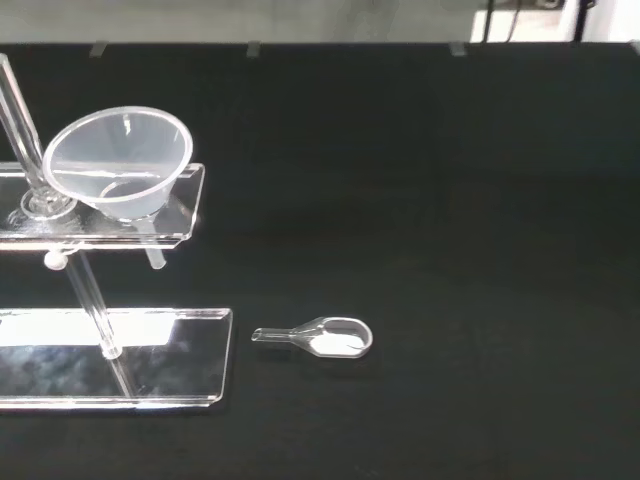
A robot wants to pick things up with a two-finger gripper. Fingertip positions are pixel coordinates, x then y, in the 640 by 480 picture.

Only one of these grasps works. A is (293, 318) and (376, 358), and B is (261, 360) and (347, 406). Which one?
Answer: A

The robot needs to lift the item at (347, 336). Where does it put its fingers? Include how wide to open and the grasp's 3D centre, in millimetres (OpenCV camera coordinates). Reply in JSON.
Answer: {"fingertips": [[330, 363], [332, 312]], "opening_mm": 56, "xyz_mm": [8, 87, 546]}

